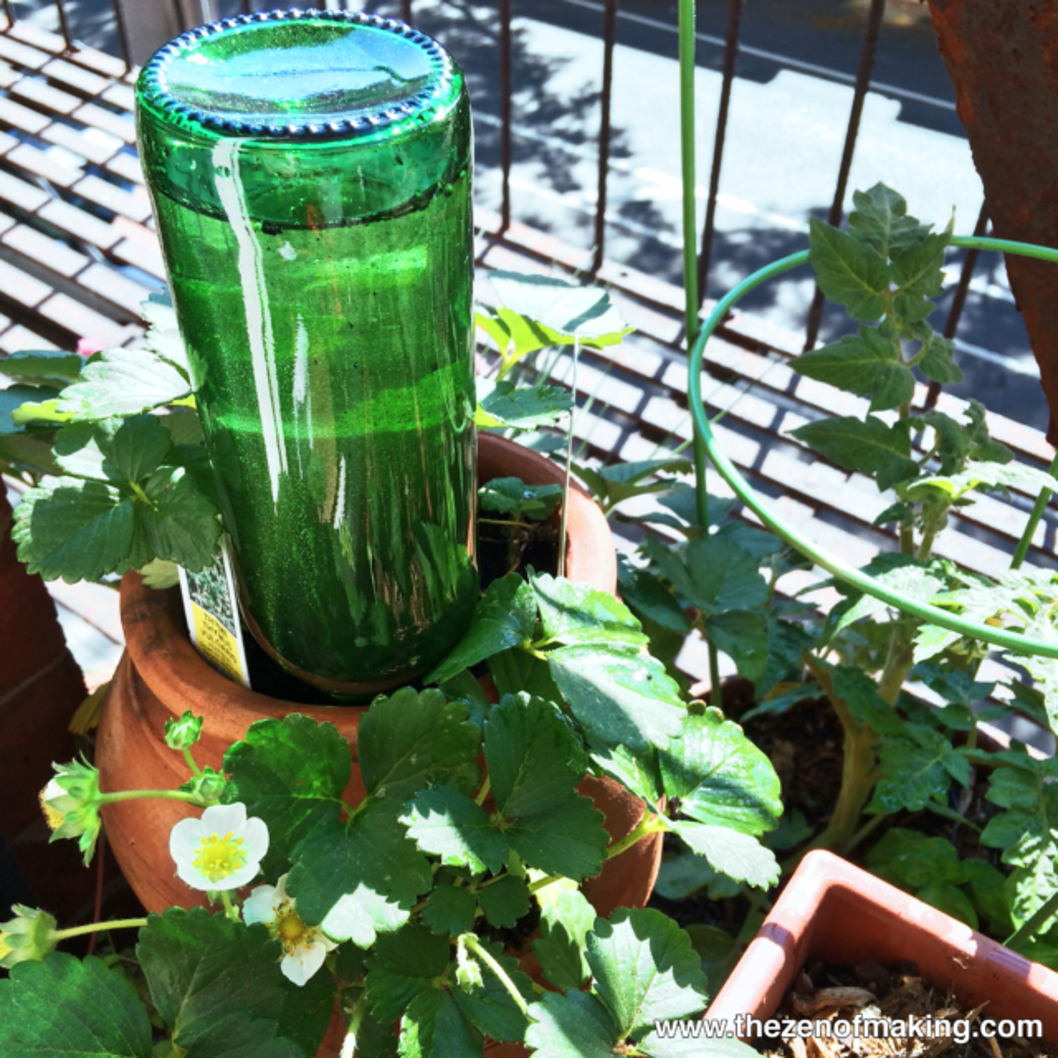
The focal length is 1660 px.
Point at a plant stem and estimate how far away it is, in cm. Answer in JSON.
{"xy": [567, 462], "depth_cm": 48.1}
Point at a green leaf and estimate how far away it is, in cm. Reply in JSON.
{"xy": [541, 791], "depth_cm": 41.3}
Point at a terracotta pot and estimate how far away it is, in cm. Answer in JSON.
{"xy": [230, 711], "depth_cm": 43.7}
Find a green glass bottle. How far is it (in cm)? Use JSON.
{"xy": [326, 328], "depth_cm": 39.0}
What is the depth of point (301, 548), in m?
0.431
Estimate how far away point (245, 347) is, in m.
0.396
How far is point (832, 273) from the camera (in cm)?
54.3
